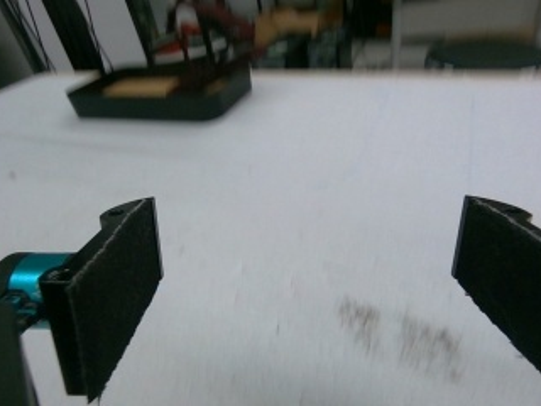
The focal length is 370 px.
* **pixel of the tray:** (166,102)
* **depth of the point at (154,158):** 31.5 centimeters
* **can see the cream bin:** false
